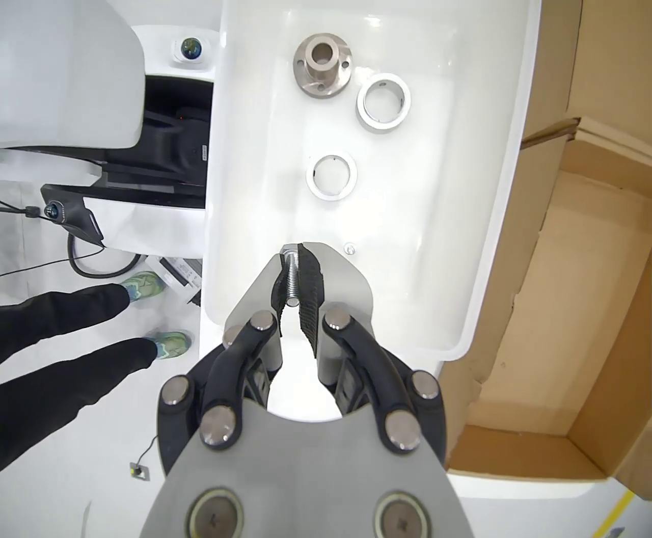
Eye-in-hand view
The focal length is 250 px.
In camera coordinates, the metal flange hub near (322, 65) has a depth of 0.206 meters.
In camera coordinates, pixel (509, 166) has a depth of 0.143 meters.
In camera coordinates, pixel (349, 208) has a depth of 0.250 meters.
